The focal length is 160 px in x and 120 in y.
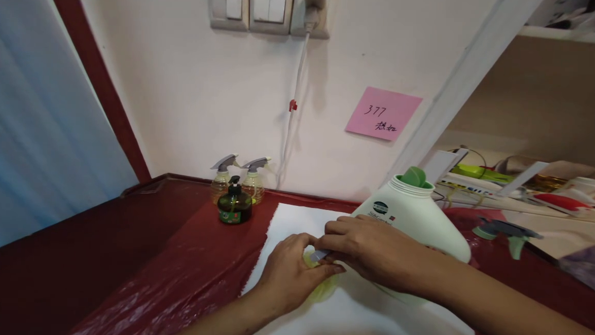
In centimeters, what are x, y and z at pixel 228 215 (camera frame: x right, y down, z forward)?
(-17.1, 15.7, 39.1)

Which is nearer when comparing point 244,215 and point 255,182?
point 244,215

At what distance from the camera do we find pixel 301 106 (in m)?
0.426

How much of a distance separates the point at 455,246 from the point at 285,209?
0.368 meters

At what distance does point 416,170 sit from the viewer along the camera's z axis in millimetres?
259

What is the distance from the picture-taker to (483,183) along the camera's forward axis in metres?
0.668

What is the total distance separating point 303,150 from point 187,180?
1.484 ft

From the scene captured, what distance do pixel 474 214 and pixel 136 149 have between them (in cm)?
118.4

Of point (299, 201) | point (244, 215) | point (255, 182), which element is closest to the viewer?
point (244, 215)

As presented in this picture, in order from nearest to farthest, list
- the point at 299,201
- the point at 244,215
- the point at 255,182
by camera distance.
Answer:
1. the point at 244,215
2. the point at 255,182
3. the point at 299,201

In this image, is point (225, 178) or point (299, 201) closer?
point (225, 178)

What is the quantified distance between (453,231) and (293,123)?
422 mm

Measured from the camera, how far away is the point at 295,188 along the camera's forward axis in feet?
1.873

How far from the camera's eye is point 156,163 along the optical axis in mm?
578

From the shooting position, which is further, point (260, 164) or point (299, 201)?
point (299, 201)

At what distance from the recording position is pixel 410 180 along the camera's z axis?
9.91 inches

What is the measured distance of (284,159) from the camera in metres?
0.510

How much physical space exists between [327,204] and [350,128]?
32.2cm

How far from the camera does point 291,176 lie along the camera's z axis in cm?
54.5

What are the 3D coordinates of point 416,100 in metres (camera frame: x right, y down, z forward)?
(0.285, -0.213, 0.405)

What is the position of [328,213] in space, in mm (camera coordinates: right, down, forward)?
(94, 187, 496)

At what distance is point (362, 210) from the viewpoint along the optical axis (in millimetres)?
309

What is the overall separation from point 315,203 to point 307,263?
1.000ft
